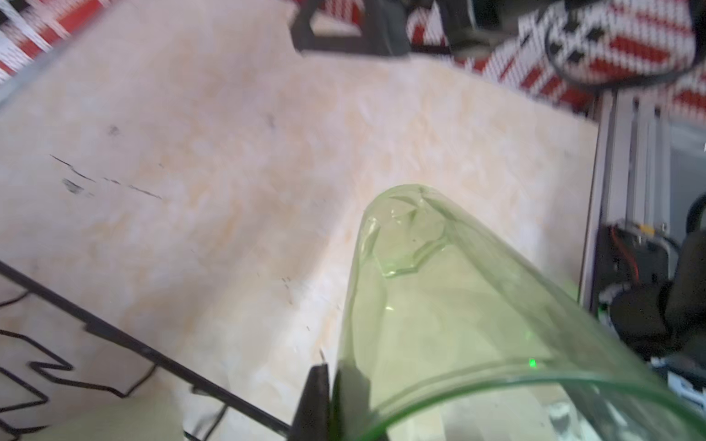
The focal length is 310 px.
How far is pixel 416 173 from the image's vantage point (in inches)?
15.10

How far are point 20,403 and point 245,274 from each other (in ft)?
0.69

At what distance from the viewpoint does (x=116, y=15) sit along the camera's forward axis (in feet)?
1.39

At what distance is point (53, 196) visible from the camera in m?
0.32

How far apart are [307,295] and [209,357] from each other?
0.347 feet

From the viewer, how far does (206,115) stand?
0.38 metres

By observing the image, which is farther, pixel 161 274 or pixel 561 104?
pixel 561 104

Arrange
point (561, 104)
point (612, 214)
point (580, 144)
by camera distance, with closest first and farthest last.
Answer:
point (612, 214) → point (580, 144) → point (561, 104)

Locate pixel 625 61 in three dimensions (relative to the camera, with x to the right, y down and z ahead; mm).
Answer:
(359, -198, 421)

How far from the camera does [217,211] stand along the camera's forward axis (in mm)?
338

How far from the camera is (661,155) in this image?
1.386ft

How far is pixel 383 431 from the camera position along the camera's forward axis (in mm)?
69

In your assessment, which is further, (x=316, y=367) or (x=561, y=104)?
(x=561, y=104)

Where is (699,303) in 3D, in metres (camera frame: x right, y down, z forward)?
(0.243, 0.054, 0.233)

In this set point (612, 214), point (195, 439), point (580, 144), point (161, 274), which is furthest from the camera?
point (580, 144)

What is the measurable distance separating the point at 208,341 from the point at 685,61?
2.056 feet

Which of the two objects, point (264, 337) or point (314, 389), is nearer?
point (314, 389)

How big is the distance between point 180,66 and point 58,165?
0.610ft

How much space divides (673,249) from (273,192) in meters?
0.46

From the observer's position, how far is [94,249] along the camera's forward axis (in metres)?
0.31

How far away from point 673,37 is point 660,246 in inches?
9.18

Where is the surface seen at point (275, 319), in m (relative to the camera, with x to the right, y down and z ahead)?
(-0.078, 0.092, 0.306)

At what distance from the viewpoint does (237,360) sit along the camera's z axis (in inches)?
11.42
